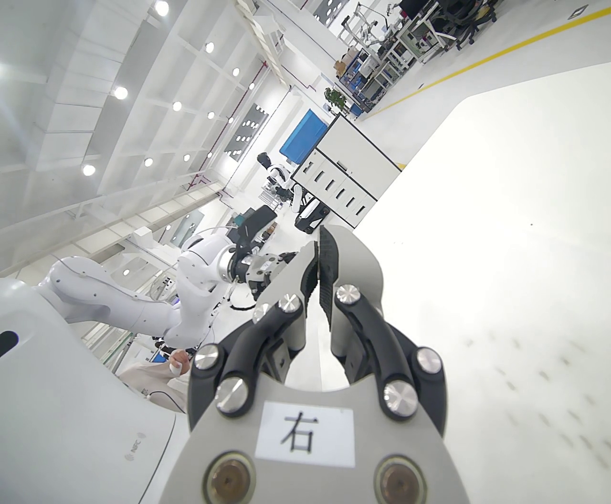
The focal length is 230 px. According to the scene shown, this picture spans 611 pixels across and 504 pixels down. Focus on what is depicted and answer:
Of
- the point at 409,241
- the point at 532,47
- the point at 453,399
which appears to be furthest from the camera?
the point at 532,47

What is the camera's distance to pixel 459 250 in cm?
28.1

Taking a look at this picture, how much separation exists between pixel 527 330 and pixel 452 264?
0.378 ft

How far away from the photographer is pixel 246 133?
607.1cm

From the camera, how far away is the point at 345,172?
191.6 cm

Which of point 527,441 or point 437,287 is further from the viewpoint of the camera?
point 437,287

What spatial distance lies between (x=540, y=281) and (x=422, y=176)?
33.3 cm

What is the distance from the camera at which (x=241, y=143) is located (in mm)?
6118

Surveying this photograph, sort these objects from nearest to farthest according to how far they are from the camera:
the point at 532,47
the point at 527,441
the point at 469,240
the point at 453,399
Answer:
1. the point at 527,441
2. the point at 453,399
3. the point at 469,240
4. the point at 532,47

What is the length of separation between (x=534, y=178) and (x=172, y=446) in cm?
62.1

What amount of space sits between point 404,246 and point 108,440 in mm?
530

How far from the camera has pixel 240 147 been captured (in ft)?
20.125

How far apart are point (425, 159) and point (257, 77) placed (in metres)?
6.721

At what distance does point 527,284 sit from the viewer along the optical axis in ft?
0.623

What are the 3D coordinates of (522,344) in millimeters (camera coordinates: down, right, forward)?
(86, 177, 166)

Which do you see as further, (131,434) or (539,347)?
(131,434)

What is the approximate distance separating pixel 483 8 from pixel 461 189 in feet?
15.229

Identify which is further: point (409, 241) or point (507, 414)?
point (409, 241)

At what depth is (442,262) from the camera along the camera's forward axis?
0.962 ft

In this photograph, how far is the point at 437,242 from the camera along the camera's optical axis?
323 millimetres

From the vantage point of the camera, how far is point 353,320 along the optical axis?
0.266 feet

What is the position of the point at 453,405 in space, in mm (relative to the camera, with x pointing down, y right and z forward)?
(145, 131, 184)

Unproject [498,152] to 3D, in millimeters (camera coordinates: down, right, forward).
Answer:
(-125, 287, 315)
